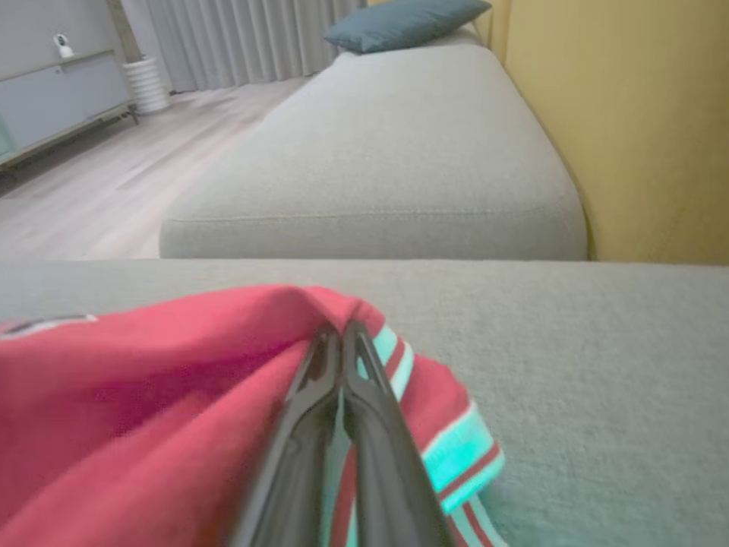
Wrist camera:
I want the one farther from the camera, point 647,380 or point 364,52.
point 364,52

Check whether point 212,72 lies at a greater depth than point 649,430. Return a boolean.
true

What distance separates point 36,242 from the camera (centimetres)? Number only.
129

depth of point 145,61
I need it in centimetres. Number only.
281

